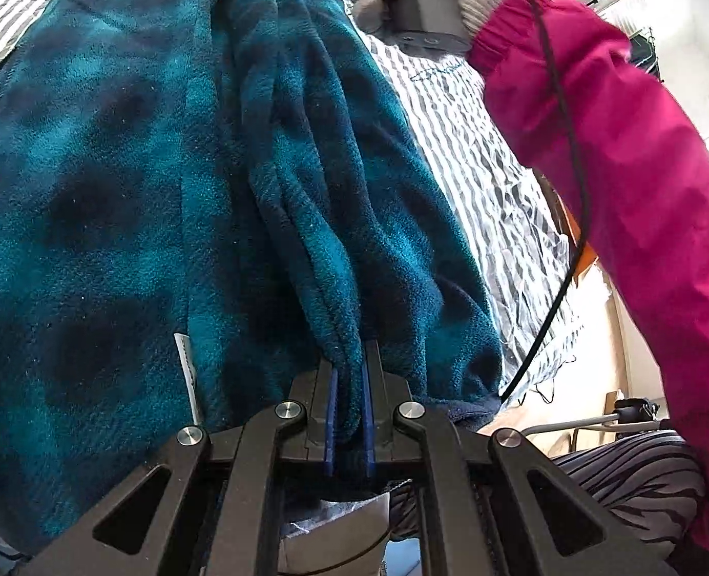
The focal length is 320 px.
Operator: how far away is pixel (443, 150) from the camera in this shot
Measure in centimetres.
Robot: In this image, the depth of pixel (443, 150) is roughly 31.1 cm.
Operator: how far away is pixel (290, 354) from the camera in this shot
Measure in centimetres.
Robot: In this image, the depth of pixel (290, 354) is roughly 12.5 cm.
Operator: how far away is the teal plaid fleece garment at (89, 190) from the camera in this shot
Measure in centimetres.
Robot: In this image, the depth of the teal plaid fleece garment at (89, 190) is roughly 8.2 cm.
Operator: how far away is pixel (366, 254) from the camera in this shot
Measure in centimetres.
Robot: In this image, the depth of pixel (366, 254) is roughly 15.0 cm.
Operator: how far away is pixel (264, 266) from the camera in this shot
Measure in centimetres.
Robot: In this image, the depth of pixel (264, 266) is roughly 12.8 cm.
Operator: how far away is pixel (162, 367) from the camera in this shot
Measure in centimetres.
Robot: In this image, the depth of pixel (162, 367) is roughly 9.3 cm.
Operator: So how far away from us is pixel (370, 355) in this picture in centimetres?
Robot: Pixel (370, 355) lies at roughly 10.6 cm from the camera.
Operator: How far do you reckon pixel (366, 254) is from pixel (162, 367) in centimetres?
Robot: The distance separating pixel (366, 254) and pixel (162, 367) is roughly 10.2 cm.
